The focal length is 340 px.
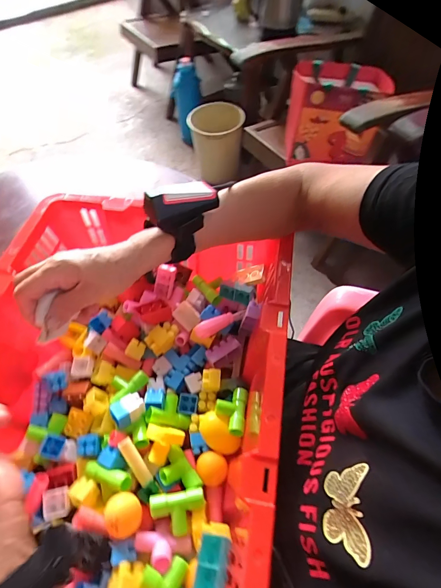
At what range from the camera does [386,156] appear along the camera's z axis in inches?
37.98

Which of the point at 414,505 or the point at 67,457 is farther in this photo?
the point at 67,457

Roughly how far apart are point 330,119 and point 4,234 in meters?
0.84

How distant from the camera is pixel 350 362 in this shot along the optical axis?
0.29 metres

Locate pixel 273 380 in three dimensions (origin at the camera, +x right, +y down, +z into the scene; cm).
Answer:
(5.0, 8.3, 32.5)

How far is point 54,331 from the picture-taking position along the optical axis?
0.33m

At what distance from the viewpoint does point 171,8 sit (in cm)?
153.4

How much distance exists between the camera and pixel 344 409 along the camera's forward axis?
0.877ft

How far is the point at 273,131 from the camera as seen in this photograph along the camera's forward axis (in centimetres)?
113.8

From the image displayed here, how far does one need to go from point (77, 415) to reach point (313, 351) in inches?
14.32

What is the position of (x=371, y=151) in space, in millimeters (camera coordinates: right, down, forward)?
(424, -402, 954)

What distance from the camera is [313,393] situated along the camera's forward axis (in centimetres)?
33.3

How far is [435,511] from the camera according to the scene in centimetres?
17.4

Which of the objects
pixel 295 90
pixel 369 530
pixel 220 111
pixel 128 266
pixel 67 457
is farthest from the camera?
pixel 220 111

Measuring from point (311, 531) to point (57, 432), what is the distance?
1.064 ft

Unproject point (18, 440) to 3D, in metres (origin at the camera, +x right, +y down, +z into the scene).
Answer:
(-0.253, 0.183, 0.426)

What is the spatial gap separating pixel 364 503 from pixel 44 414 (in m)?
0.39

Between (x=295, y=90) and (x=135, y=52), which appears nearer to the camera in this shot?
(x=295, y=90)

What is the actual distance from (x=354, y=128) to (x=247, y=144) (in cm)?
48.3

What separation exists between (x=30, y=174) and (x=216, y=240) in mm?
1611

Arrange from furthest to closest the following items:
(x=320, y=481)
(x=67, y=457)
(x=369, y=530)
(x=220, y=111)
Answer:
(x=220, y=111) → (x=67, y=457) → (x=320, y=481) → (x=369, y=530)

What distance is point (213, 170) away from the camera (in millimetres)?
1360

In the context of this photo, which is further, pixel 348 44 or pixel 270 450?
pixel 348 44
